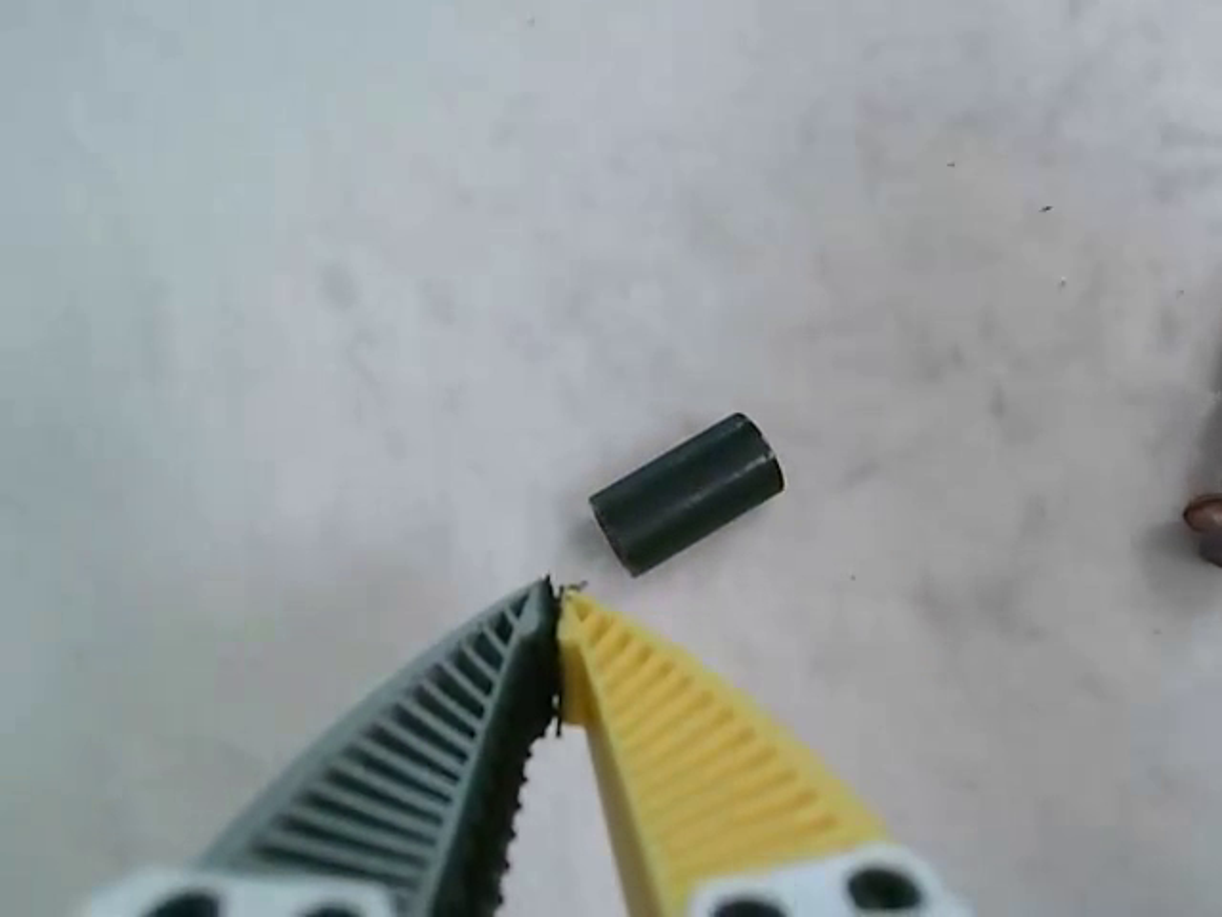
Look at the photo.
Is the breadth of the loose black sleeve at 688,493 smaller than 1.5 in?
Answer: Yes.
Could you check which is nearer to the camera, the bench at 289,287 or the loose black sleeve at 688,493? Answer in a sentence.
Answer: Of the two, the bench at 289,287 and the loose black sleeve at 688,493, the one nearest the camera is the loose black sleeve.
